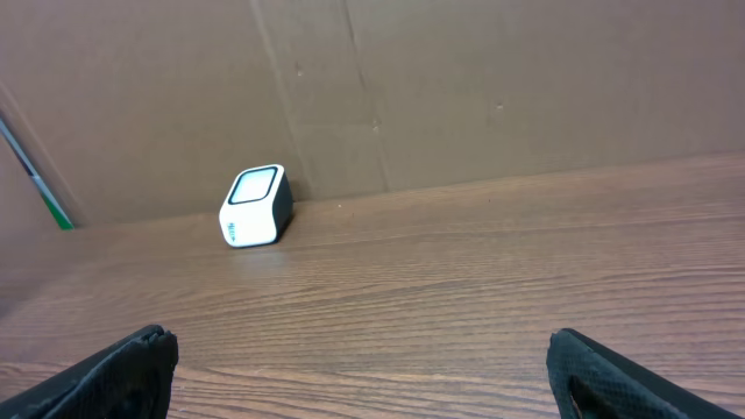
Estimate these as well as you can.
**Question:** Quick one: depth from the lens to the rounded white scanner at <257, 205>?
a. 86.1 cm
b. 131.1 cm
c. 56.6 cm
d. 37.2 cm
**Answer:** c.

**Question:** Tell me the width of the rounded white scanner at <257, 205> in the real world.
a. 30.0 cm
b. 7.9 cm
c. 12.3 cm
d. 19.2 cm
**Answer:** c.

